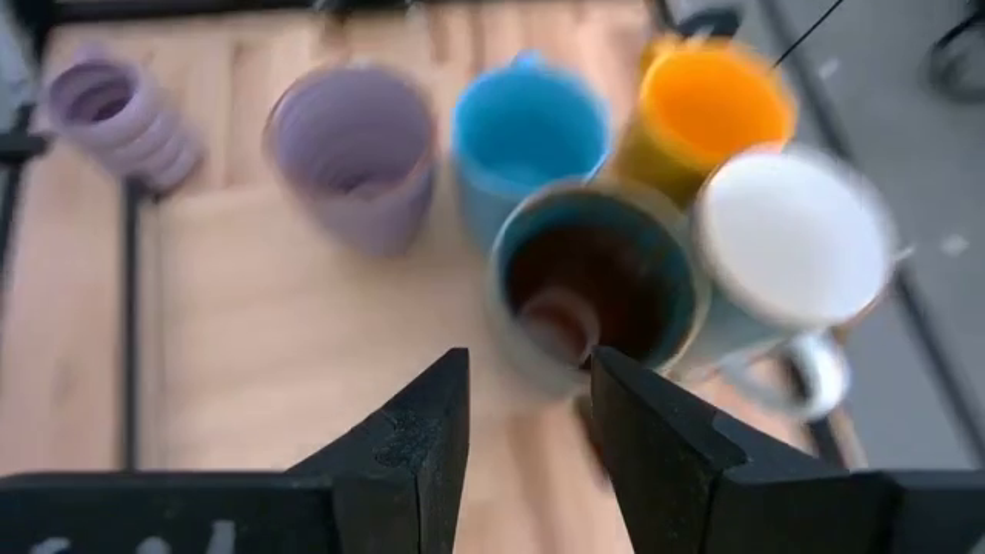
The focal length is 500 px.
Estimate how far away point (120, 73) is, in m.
0.44
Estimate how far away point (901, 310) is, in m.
1.47
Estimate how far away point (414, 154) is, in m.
0.31
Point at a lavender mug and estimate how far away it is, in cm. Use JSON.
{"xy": [350, 123], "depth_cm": 29.5}
